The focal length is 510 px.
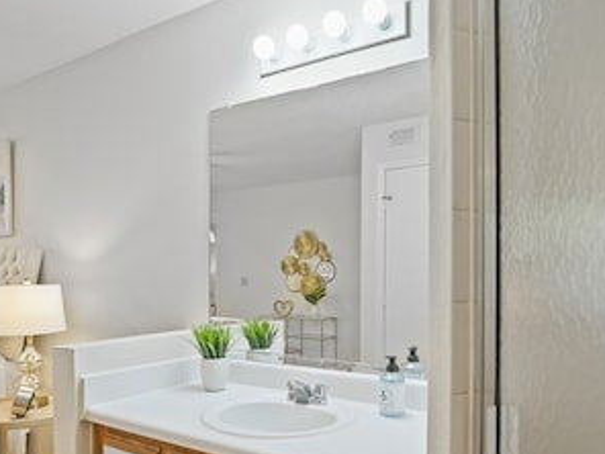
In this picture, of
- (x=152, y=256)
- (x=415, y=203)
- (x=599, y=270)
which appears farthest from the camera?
(x=152, y=256)

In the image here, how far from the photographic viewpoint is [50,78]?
307 cm

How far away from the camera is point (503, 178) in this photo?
80cm

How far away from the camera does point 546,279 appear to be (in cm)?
70

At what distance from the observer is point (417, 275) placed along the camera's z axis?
5.20ft

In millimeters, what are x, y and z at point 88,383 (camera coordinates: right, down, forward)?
(-693, 519, 1646)

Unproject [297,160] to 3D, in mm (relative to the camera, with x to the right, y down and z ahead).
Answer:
(-14, -231, 1931)

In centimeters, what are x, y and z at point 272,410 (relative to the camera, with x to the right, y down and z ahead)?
(-10, 62, 167)

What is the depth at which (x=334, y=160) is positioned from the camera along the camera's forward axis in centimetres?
183

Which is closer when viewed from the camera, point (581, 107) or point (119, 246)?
point (581, 107)

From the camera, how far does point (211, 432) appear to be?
1356mm

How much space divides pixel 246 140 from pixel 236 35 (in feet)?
1.52

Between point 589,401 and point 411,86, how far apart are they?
1.27m

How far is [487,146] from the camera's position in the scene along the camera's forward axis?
0.83 m

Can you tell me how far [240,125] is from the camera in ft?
7.01

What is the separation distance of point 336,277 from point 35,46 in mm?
2071

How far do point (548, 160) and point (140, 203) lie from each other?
6.99 ft

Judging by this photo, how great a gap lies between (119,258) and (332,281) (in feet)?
4.24

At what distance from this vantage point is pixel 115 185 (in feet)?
8.67

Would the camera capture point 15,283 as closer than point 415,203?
No

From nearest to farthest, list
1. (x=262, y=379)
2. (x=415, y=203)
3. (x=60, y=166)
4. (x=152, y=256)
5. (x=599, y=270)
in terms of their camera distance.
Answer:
(x=599, y=270) → (x=415, y=203) → (x=262, y=379) → (x=152, y=256) → (x=60, y=166)

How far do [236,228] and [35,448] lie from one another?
1.99 meters
